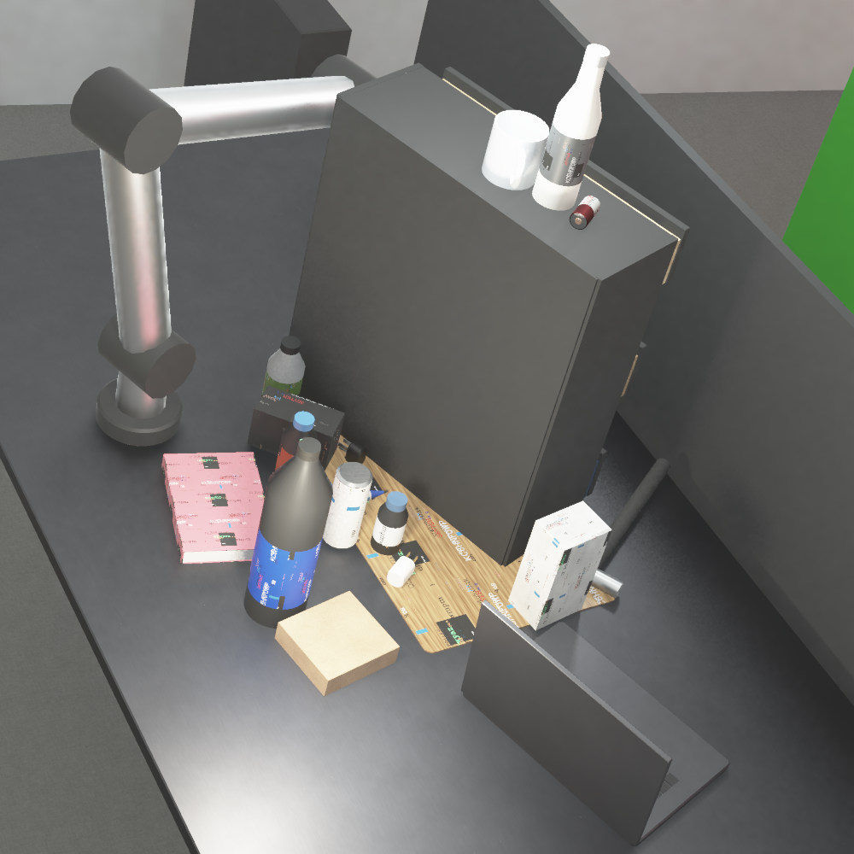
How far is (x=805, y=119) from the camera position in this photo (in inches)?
226.64

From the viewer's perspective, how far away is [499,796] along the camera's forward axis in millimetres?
2381

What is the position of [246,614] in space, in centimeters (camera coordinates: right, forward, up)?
(-25.2, 252.6, -26.2)

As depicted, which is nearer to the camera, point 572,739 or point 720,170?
point 572,739

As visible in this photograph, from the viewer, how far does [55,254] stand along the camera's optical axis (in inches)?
119.17

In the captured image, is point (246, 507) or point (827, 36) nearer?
point (246, 507)

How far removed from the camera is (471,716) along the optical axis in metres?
2.473

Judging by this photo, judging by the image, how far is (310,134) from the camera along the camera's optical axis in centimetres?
345.3

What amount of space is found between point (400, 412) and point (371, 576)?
0.850 ft

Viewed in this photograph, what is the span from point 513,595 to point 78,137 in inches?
105.59

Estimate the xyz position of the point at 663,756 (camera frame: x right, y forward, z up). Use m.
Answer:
(0.290, 2.220, -0.404)

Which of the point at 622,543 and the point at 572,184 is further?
the point at 622,543

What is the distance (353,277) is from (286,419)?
241 millimetres

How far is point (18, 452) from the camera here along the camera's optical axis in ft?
8.756

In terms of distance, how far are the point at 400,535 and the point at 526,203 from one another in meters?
0.534

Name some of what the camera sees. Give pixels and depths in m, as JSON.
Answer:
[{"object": "bottle", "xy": [289, 537], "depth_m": 2.398}]

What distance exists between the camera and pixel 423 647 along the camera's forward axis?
2.544 metres

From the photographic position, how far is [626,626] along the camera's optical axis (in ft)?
8.723
